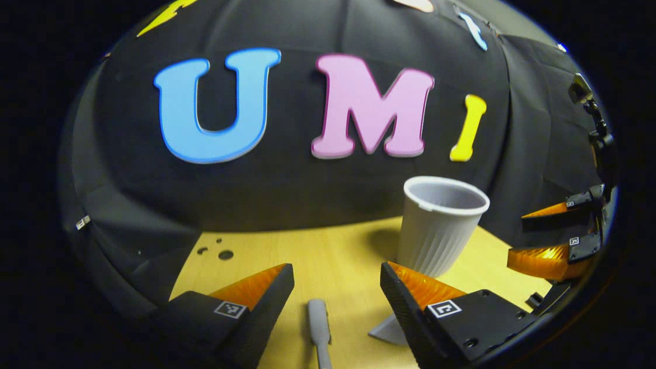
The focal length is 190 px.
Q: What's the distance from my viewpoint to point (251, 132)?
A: Depth: 35.2 cm.
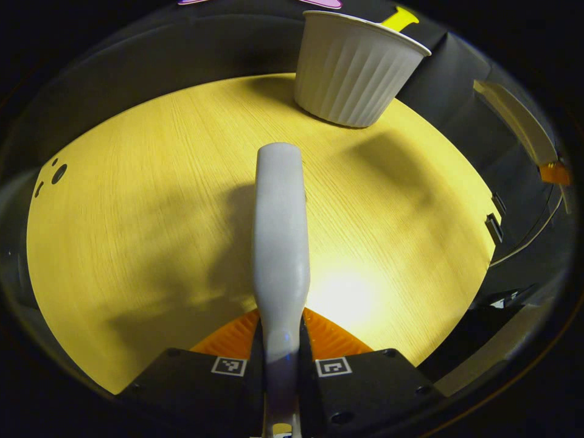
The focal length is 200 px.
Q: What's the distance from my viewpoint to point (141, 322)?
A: Depth: 13.0 cm.
